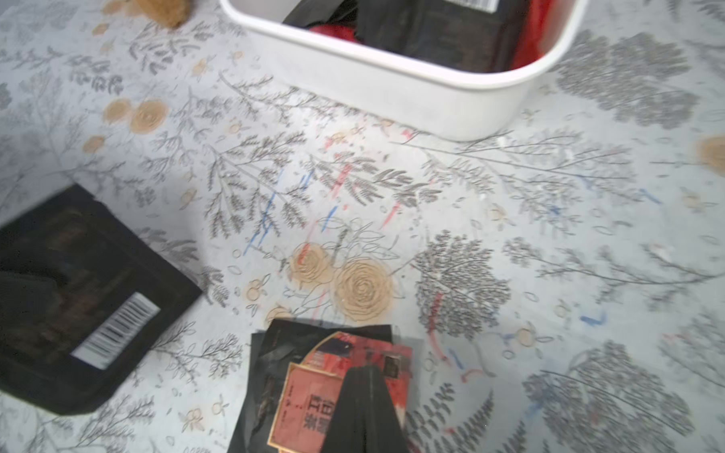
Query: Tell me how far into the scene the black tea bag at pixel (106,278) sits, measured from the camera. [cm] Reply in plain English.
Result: The distance from the camera to the black tea bag at pixel (106,278) is 14.5cm.
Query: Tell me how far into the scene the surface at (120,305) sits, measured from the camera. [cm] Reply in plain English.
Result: The distance from the camera to the surface at (120,305) is 15.0cm.
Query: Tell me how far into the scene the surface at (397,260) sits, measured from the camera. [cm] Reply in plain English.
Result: The distance from the camera to the surface at (397,260) is 18.0cm.
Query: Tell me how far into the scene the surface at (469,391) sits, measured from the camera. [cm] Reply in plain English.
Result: The distance from the camera to the surface at (469,391) is 14.9cm.
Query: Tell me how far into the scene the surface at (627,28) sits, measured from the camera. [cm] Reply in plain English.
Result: The distance from the camera to the surface at (627,28) is 22.4cm.
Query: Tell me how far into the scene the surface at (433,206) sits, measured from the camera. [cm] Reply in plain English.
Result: The distance from the camera to the surface at (433,206) is 19.0cm.
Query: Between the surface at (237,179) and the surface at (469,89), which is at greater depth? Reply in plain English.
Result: Comparing the surface at (237,179) with the surface at (469,89), the object at greater depth is the surface at (237,179).
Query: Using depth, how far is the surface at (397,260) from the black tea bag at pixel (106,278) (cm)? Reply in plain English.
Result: The black tea bag at pixel (106,278) lies at a distance from the surface at (397,260) of about 16.5cm.
